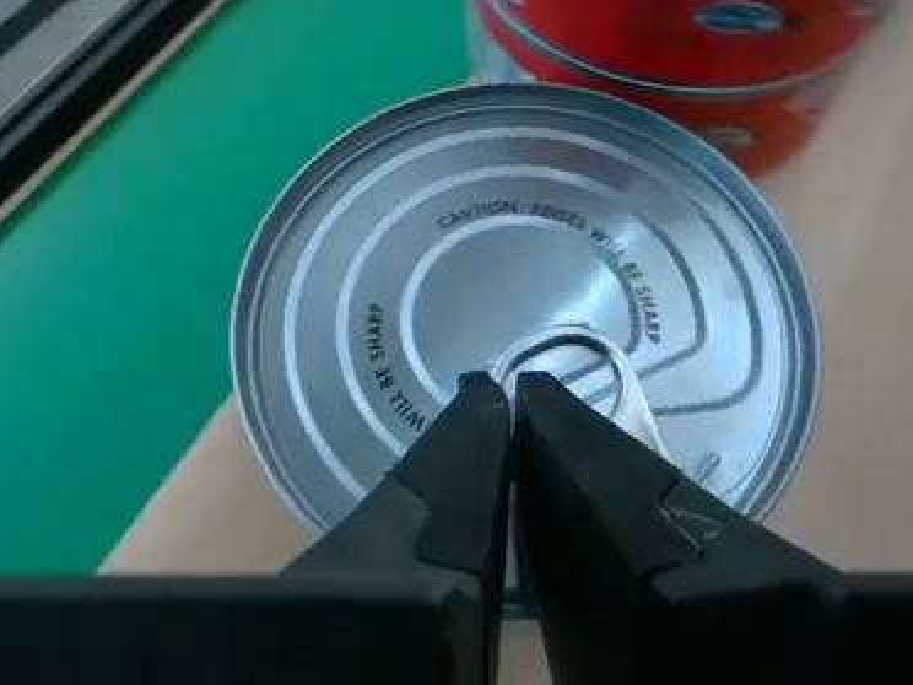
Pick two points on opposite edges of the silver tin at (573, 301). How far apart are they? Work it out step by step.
Physical size ≈ 8.6 cm
Opposite edges: (235, 313), (806, 293)
Apparent size = √((806 - 235)² + (313 - 293)²) = 571 px
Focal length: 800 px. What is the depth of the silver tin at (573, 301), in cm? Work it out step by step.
Depth = focal length · physical size / apparent size = 800 · 8.6 / 571 = 12.0 cm
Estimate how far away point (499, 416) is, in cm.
9.1
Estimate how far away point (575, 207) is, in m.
0.124
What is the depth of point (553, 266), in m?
0.121
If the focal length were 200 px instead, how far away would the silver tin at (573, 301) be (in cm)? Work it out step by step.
Depth = focal length · physical size / apparent size = 200 · 8.6 / 571 = 3.0 cm
